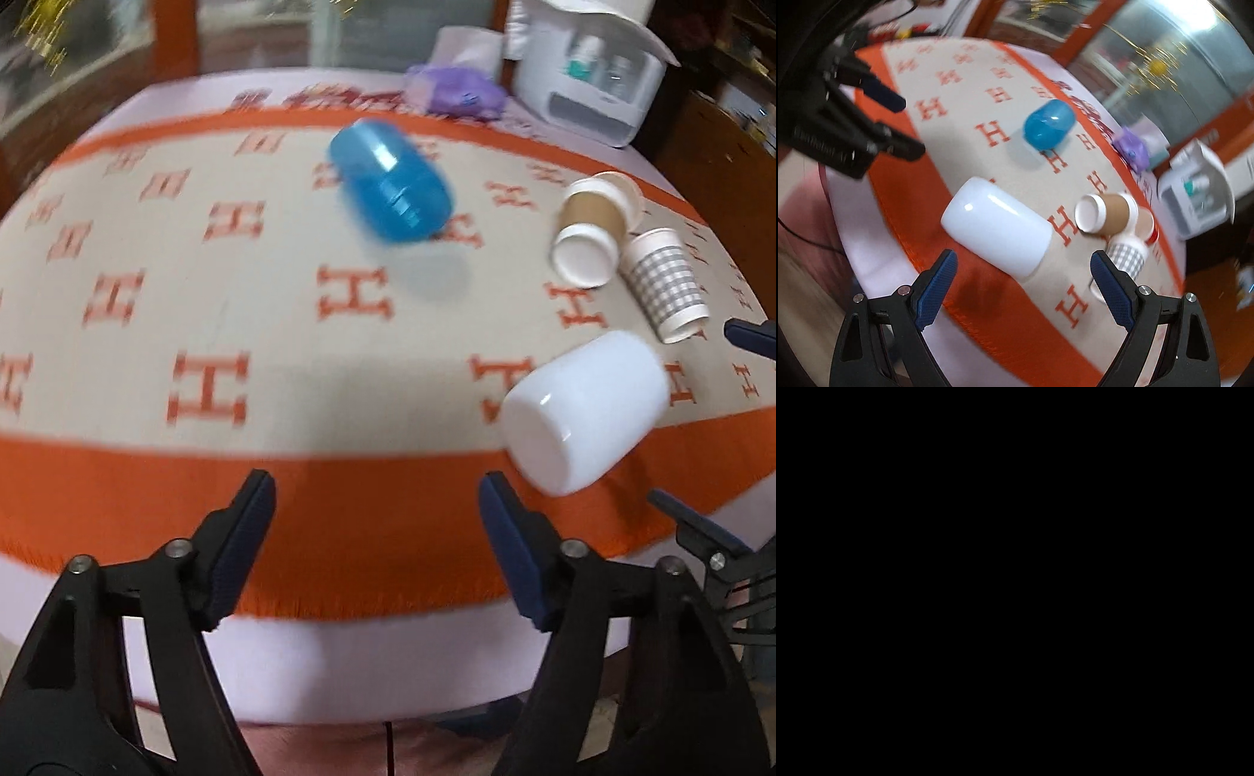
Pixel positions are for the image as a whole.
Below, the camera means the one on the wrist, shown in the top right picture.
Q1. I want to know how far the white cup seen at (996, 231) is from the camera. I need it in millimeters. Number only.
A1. 147

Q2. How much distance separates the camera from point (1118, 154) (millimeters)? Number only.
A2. 482

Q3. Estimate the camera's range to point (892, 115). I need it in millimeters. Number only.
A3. 185

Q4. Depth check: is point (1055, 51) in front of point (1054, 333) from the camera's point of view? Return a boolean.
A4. False

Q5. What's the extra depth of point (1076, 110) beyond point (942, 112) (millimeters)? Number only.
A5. 227

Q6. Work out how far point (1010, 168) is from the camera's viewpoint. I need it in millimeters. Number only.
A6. 250

